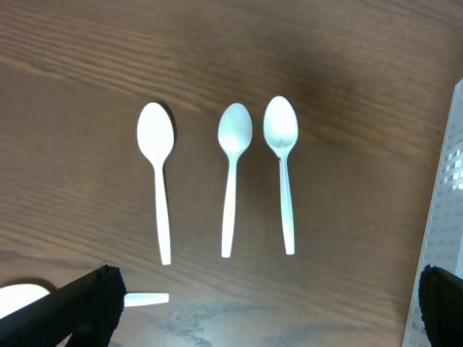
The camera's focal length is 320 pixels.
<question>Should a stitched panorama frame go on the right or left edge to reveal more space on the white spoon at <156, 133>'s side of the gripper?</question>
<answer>left</answer>
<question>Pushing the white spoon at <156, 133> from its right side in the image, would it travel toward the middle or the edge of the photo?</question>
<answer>the edge</answer>
